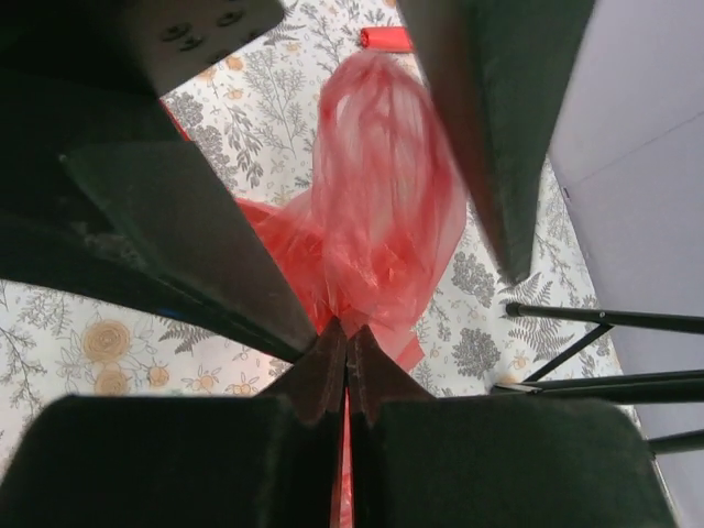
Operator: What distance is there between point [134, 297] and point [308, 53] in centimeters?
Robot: 56.5
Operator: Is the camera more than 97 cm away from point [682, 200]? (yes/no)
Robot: No.
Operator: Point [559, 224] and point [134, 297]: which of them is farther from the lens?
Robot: point [559, 224]
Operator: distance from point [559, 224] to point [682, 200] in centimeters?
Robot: 14.6
